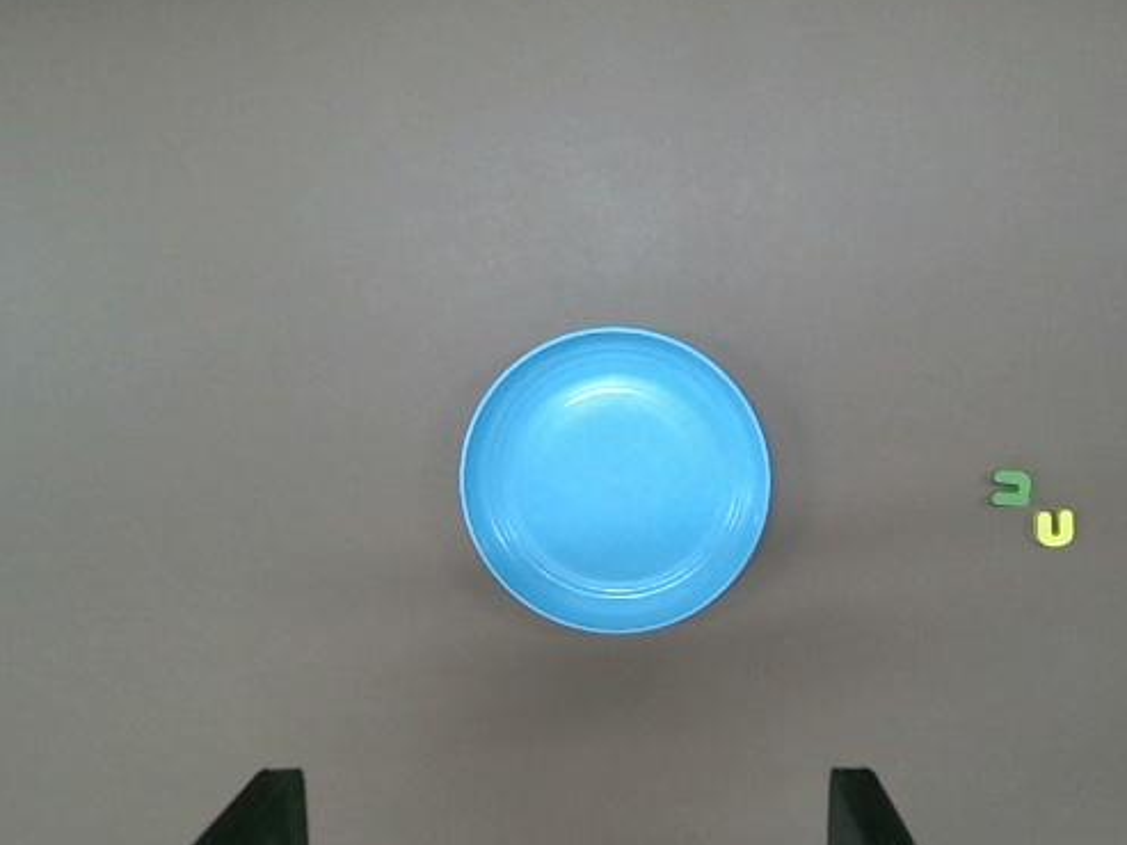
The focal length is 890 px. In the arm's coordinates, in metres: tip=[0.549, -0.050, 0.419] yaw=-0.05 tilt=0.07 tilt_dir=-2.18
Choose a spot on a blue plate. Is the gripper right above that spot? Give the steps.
Blue plate: pixel (616, 483)
Spot straight below the gripper: (635, 451)
Offset right in the picture ≈ -0.014 m
Offset up in the picture ≈ -0.021 m
Picture right, in the arm's axes = (cos(yaw), sin(yaw)) = (cos(-0.05), sin(-0.05)) = (0.999, -0.050)
Picture up, in the arm's axes = (-sin(yaw), cos(yaw)) = (0.050, 0.999)
Move = offset right × picture right + offset up × picture up = -0.014 × (0.999, -0.050) + (-0.021) × (0.050, 0.999) = (-0.015, -0.020) m
New position = tip + move = (0.549, -0.050) + (-0.015, -0.020) = (0.534, -0.070) m
Length of the move = √((-0.015)² + (-0.020)²) = 0.025 m
Lined up (within 0.02 m)? 0.025 ≥ 0.02, so no
